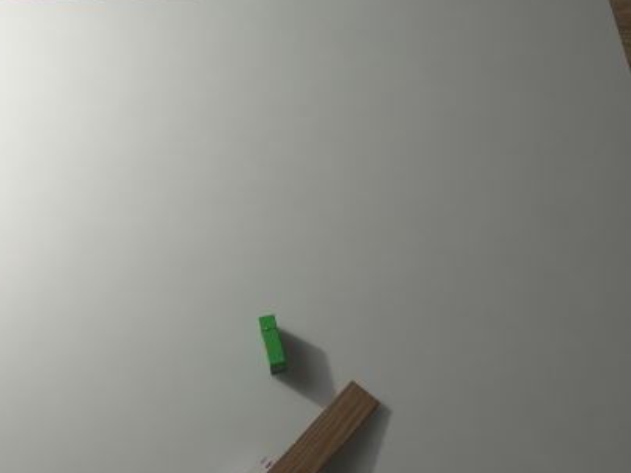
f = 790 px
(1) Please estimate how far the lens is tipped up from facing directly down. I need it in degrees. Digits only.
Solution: 30
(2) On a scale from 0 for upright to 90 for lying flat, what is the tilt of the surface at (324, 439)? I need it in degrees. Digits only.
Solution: 81
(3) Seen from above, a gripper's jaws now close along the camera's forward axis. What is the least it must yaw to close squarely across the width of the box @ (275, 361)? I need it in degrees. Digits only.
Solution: 76
